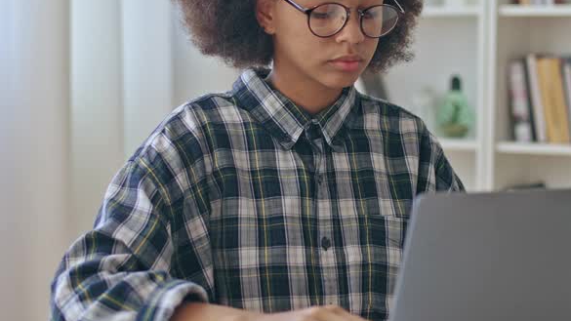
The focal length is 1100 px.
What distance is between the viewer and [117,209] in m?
1.39

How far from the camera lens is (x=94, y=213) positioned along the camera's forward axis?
2.90m

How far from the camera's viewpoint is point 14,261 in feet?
8.32

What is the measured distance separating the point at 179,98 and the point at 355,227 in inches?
68.5

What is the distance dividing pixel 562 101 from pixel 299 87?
1.74 metres

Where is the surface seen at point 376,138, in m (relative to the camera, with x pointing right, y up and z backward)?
(0.14, 0.03, -1.66)

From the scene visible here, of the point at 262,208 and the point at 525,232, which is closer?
the point at 525,232

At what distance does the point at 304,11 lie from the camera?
5.11 feet

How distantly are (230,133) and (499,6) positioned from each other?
178 centimetres

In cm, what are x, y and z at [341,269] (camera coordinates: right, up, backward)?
(8, -15, -155)

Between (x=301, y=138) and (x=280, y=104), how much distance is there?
0.06 m

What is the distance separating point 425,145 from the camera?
67.2 inches

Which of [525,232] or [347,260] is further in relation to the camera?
[347,260]

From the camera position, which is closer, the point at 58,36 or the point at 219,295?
the point at 219,295

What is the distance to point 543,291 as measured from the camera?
3.50ft

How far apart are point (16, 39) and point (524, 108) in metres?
1.49

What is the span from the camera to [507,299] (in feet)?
3.44

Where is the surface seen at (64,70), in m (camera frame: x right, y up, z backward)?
(-0.51, 0.21, -2.59)

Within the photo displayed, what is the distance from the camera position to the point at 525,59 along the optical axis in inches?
129

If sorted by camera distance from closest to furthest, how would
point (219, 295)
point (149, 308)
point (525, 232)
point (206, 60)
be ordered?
point (525, 232) → point (149, 308) → point (219, 295) → point (206, 60)

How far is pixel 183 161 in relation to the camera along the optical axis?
1.50m

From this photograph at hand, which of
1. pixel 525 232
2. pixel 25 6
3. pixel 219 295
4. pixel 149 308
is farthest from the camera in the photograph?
pixel 25 6

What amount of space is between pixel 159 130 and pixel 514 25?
1978mm
